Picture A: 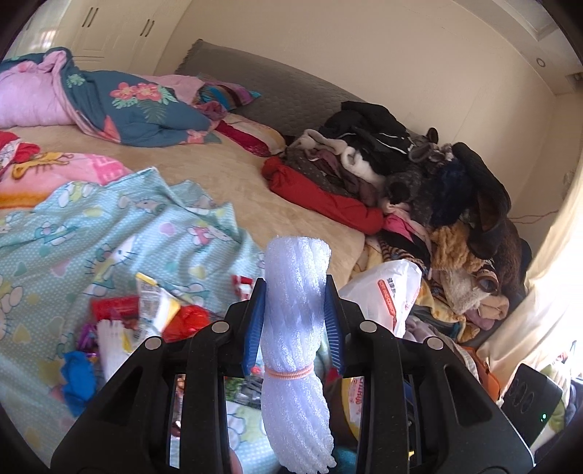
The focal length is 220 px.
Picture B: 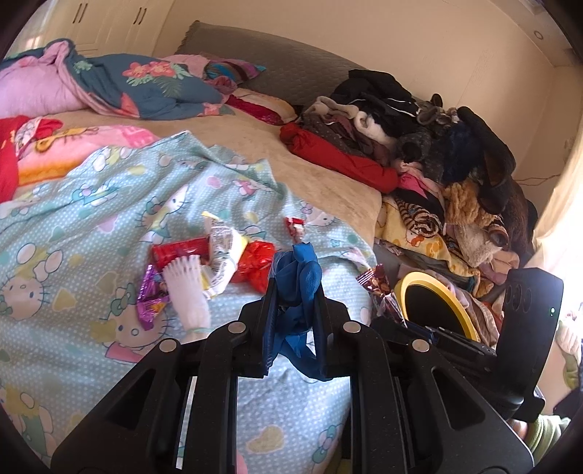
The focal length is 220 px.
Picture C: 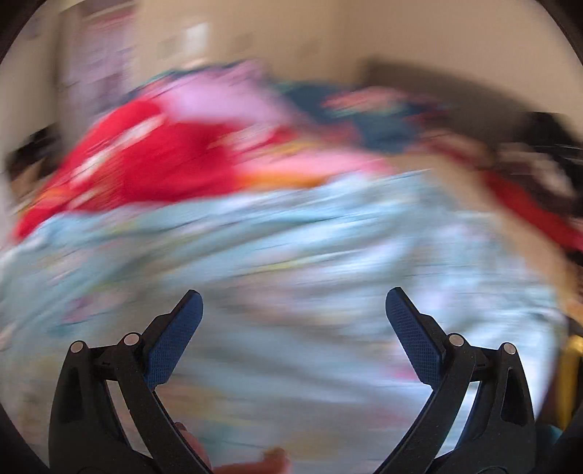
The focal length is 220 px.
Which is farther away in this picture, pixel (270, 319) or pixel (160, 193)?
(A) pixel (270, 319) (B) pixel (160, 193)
(B) pixel (160, 193)
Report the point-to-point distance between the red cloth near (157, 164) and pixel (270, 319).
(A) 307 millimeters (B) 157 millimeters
(A) 307 millimeters
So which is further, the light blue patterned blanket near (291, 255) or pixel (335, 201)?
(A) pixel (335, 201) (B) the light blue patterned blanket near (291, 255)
(A) pixel (335, 201)
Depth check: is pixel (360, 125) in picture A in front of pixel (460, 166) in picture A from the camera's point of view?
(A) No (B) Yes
(A) No
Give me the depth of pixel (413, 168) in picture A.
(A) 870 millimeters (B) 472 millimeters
(A) 870 millimeters
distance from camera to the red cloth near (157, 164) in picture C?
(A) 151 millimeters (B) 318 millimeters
(B) 318 millimeters
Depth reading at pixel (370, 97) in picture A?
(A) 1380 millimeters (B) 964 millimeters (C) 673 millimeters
(A) 1380 millimeters
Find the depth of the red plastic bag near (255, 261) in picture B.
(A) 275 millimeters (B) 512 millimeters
(A) 275 millimeters
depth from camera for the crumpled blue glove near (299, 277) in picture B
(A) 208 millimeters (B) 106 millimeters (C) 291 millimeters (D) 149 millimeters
(B) 106 millimeters
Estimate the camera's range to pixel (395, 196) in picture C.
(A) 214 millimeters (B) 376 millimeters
(B) 376 millimeters
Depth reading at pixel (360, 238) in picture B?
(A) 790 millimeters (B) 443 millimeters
(B) 443 millimeters
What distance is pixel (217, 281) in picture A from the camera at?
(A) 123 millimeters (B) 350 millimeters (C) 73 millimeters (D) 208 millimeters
(B) 350 millimeters
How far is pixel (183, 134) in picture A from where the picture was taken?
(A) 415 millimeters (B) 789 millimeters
(B) 789 millimeters
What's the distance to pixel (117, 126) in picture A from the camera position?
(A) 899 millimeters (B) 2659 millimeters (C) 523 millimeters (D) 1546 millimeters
(C) 523 millimeters
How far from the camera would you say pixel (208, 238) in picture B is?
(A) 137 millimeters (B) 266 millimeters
(B) 266 millimeters
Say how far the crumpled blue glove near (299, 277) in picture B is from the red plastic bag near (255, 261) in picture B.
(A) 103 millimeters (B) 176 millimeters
(B) 176 millimeters
